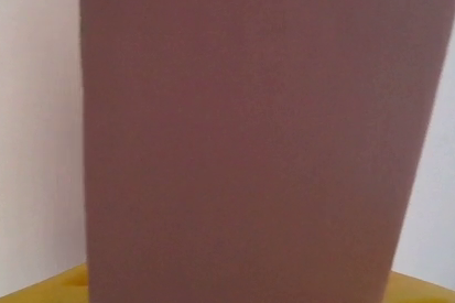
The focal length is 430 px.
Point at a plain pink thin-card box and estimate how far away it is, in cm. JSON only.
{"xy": [268, 104], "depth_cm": 5.3}
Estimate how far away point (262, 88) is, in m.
0.053
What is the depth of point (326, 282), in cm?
6.3
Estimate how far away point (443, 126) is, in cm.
31.4
